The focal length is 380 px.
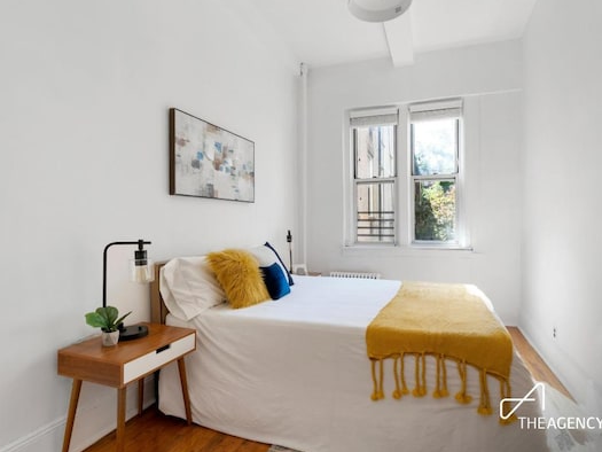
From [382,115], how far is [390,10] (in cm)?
224

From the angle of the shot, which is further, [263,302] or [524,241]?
[524,241]

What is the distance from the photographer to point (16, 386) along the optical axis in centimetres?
153

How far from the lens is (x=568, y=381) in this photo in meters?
2.63

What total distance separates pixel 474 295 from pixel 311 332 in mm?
1277

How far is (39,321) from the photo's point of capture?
5.32ft

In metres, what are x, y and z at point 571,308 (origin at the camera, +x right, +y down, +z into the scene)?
(1.77, 0.54, 2.62)

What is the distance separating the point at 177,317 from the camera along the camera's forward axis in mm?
2152

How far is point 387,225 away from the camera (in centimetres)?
466

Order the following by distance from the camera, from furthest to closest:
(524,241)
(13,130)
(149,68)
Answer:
(524,241) > (149,68) > (13,130)

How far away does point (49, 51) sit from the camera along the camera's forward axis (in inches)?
65.4

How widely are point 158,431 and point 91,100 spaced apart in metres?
1.78

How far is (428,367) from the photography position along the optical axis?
1.71 meters

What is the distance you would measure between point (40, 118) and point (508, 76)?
4324 millimetres

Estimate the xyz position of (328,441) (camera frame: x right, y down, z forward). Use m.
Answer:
(0.13, 1.02, 1.83)

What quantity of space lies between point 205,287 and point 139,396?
724 millimetres

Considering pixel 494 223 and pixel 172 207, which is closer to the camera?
pixel 172 207

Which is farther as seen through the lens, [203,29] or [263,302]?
[203,29]

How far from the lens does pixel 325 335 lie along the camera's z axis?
1876 millimetres

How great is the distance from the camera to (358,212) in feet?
15.6

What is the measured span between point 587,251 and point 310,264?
9.51ft

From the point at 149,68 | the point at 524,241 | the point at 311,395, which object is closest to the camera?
the point at 311,395

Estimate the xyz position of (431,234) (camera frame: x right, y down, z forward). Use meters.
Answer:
(1.50, 0.10, 4.50)
